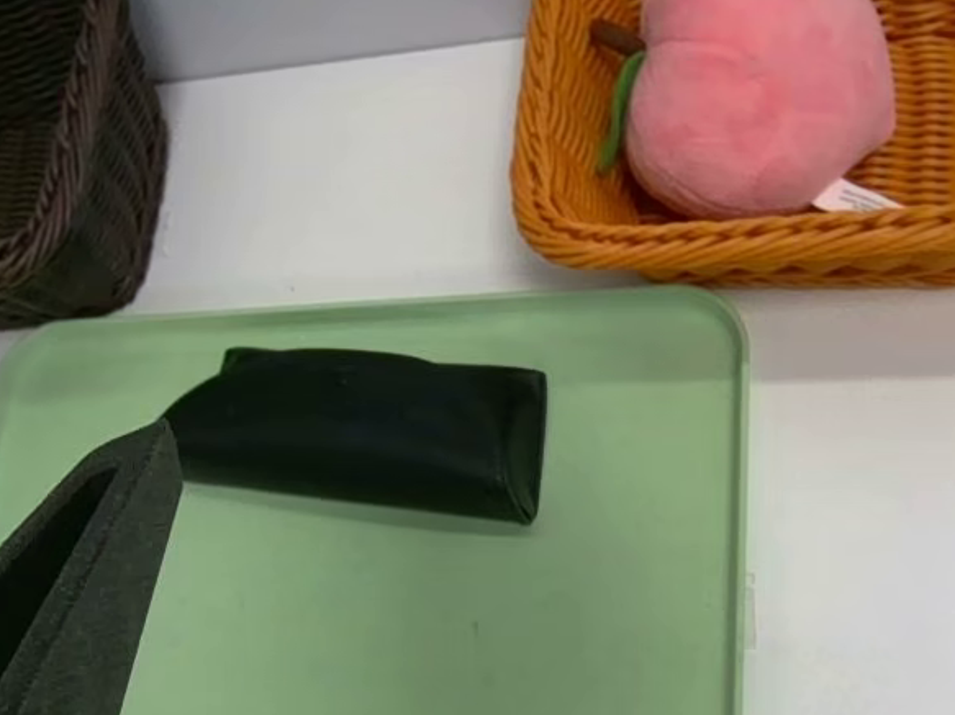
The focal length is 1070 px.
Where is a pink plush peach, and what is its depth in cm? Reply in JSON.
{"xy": [760, 113], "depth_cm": 39.8}
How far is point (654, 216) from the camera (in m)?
0.477
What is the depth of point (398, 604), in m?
0.457
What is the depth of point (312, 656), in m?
0.459
